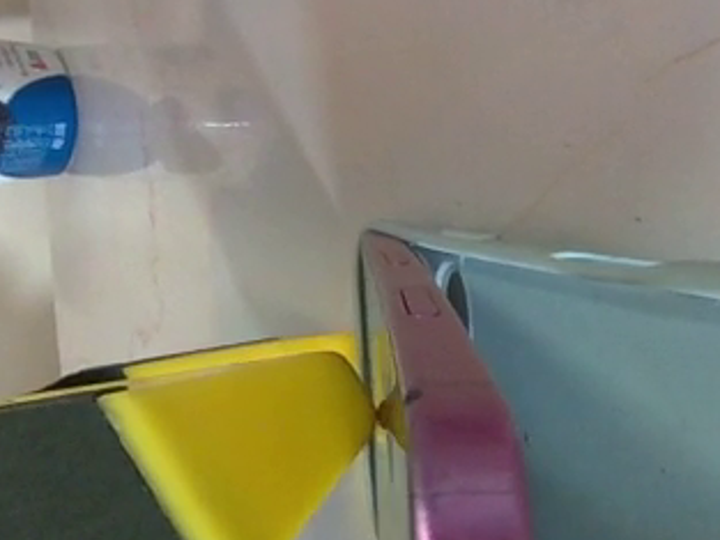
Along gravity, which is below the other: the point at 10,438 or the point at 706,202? It's the point at 706,202.
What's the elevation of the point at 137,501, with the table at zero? Its height is 7.4 cm.
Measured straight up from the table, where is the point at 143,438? Its height is 7.3 cm.
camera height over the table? It's 10.5 cm up.
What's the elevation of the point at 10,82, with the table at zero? It's 3.0 cm up.
